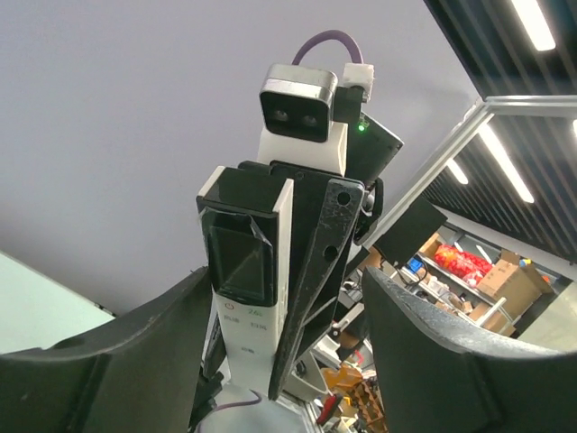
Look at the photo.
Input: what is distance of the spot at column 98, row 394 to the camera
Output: About 5.8 cm.
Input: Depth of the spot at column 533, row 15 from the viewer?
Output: About 192.0 cm.
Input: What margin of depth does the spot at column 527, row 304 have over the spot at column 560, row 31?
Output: About 199.6 cm.
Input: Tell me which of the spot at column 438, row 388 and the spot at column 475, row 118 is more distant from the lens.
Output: The spot at column 475, row 118.
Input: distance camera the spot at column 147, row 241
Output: About 73.8 cm.
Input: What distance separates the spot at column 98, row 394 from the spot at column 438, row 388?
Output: About 6.5 cm.
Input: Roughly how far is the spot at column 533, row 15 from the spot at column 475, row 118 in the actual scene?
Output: About 162.1 cm.
